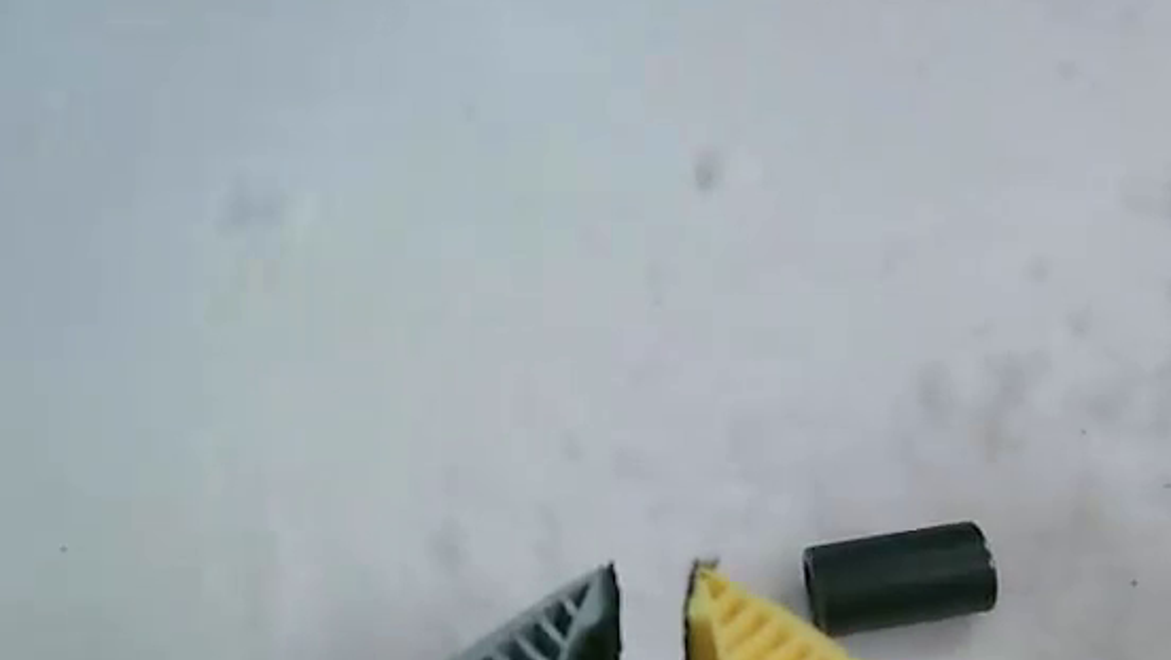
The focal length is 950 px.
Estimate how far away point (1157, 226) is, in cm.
23.4
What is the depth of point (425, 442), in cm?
21.4
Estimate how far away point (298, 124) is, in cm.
28.1
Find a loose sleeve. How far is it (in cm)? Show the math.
Pixel: (900, 580)
Opposite edges: (806, 594), (994, 564)
Span in pixels = sqrt((994 - 806)^2 + (594 - 564)^2) = 190 px
Physical span: about 3.5 cm
Depth = focal length * physical span / span in pixels = 950 * 3.5 / 190 = 17.5 cm
